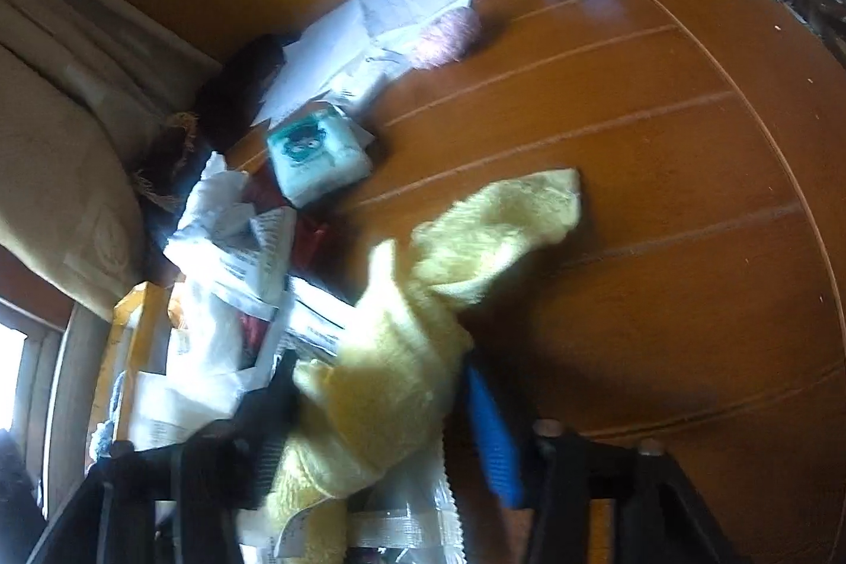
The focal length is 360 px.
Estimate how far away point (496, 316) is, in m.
0.135
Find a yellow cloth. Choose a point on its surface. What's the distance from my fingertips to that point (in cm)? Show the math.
Where the fingertips would meet: pixel (386, 361), depth ≈ 12.9 cm
Yellow cloth: pixel (373, 407), depth ≈ 9.5 cm
Ahead = object depth − fingertip depth = 9.5 − 12.9 = -3.4 cm
Right of the fingertips ≈ -0.4 cm
Down from the fingertips ≈ 0.4 cm
Distance = √(ahead² + right² + down²) = √((-3.4)² + (-0.4)² + 0.4²) = 3.4 cm
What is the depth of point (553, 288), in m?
0.126
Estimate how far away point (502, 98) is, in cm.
18.2
